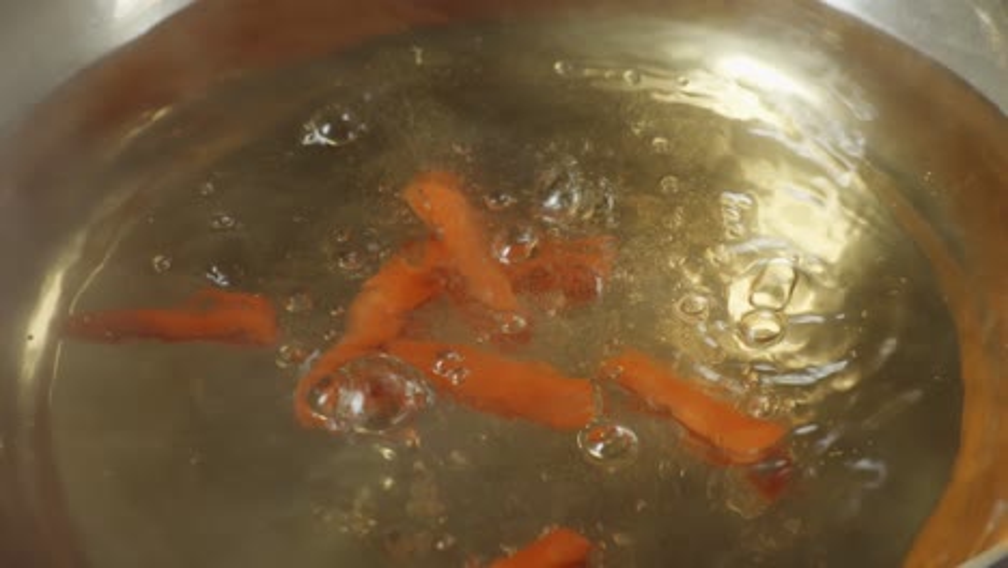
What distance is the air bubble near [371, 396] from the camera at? I'd say 0.418m.
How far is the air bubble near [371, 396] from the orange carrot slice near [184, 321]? The distance is about 0.054m.
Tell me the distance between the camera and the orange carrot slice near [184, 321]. That's 0.440m.
